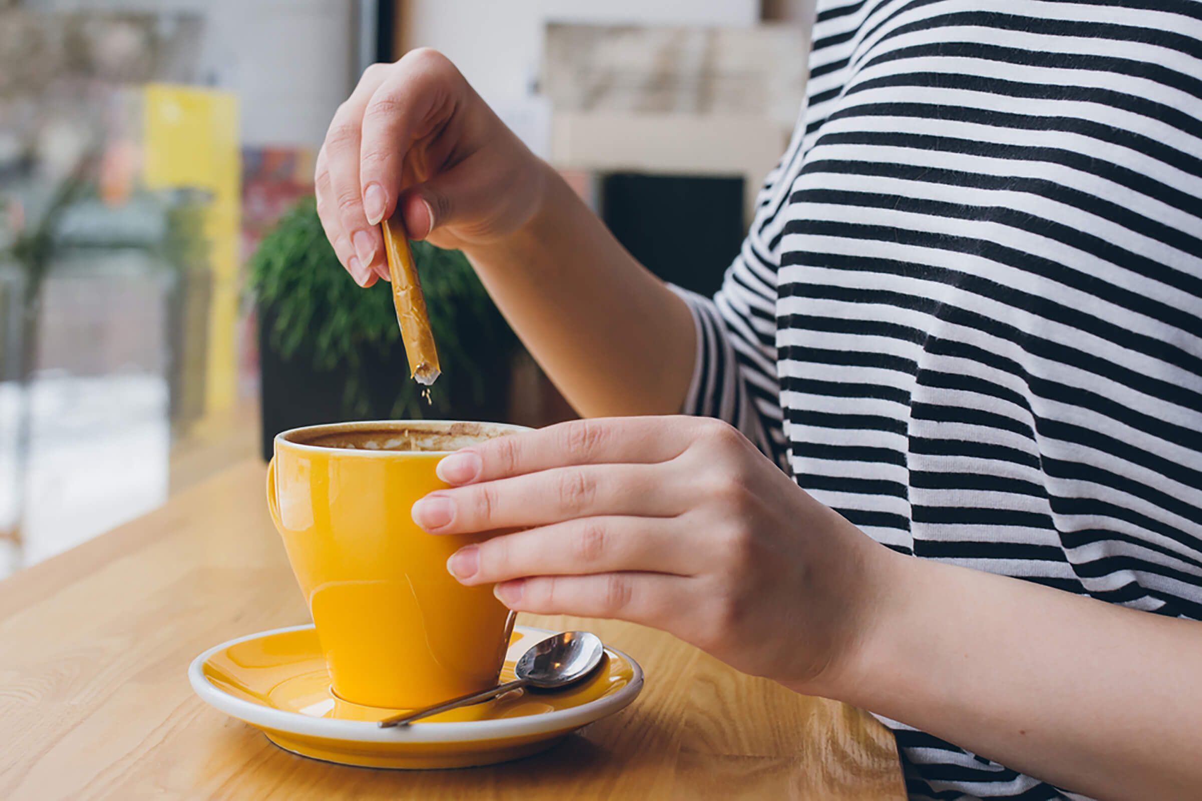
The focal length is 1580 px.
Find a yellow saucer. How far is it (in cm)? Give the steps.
Position in the image: (353, 734)
Opposite edges: (199, 694), (624, 705)
Size in the image = √((624 - 199)² + (705 - 694)²) = 425 px
Real size ≈ 13.4 cm
Distance from the camera = focal length × real size / size in the image = 1580 × 13.4 / 425 = 49.8 cm
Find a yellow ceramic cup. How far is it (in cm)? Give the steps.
Position in the image: (385, 560)
Opposite edges: (334, 425), (437, 702)
Size in the image = √((437 - 334)² + (702 - 425)²) = 296 px
Real size ≈ 9.4 cm
Distance from the camera = focal length × real size / size in the image = 1580 × 9.4 / 296 = 50.2 cm
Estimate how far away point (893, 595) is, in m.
0.507
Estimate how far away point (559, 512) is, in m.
0.480
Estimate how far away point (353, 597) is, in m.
0.505
